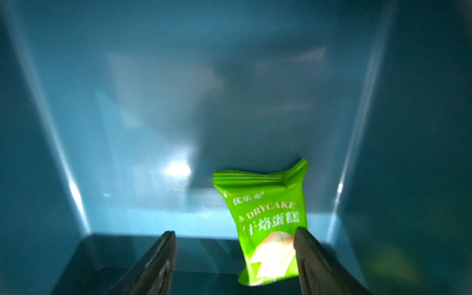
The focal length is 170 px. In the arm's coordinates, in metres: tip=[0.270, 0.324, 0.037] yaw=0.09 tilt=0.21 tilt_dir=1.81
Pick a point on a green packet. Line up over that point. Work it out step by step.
Green packet: at (264, 199)
Going straight down, the gripper lands at: (234, 238)
Gap right in the image ≈ 0.017 m
Gap up in the image ≈ 0.022 m
Image right, in the arm's axes = (cos(yaw), sin(yaw)) = (cos(0.09), sin(0.09)) = (0.996, 0.090)
Image up, in the arm's axes = (-sin(yaw), cos(yaw)) = (-0.090, 0.996)
Move = gap right × image right + gap up × image up = 0.017 × (0.996, 0.090) + 0.022 × (-0.090, 0.996) = (0.015, 0.023) m
Target = tip + move = (0.270, 0.324) + (0.015, 0.023) = (0.285, 0.347) m
Distance to move = √(0.015² + 0.023²) = 0.027 m
Lined up before moving (within 0.02 m)? 0.027 ≥ 0.02, so no
